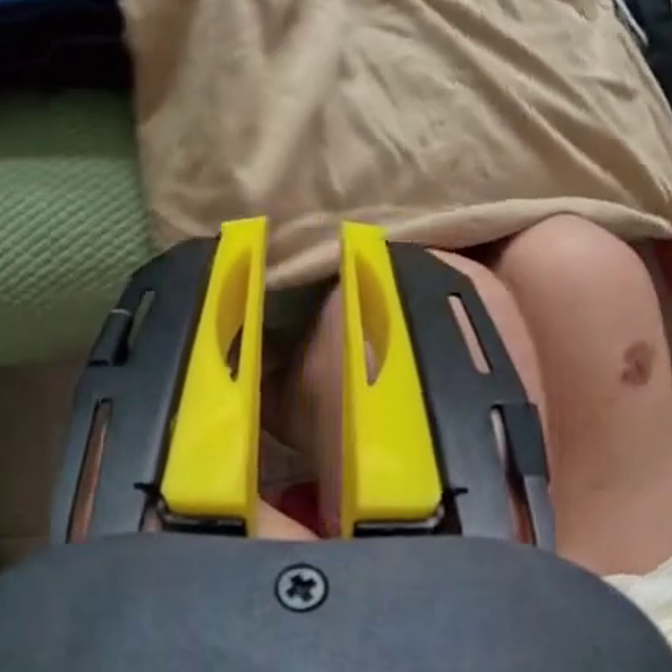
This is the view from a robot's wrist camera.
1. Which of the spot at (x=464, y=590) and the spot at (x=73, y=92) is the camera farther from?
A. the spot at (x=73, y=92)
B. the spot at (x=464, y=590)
A
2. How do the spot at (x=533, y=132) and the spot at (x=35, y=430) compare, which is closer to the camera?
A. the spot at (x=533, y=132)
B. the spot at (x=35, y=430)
A
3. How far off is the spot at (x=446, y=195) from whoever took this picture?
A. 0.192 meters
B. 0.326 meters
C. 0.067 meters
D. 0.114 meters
B
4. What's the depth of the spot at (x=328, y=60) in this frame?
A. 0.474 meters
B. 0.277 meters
B
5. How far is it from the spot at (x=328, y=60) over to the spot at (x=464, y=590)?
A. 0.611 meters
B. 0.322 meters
B
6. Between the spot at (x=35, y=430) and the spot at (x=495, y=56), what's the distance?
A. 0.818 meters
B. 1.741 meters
A
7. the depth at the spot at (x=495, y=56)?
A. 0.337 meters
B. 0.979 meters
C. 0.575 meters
A
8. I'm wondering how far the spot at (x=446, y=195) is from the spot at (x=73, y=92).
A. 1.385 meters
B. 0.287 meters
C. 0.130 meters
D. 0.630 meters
B
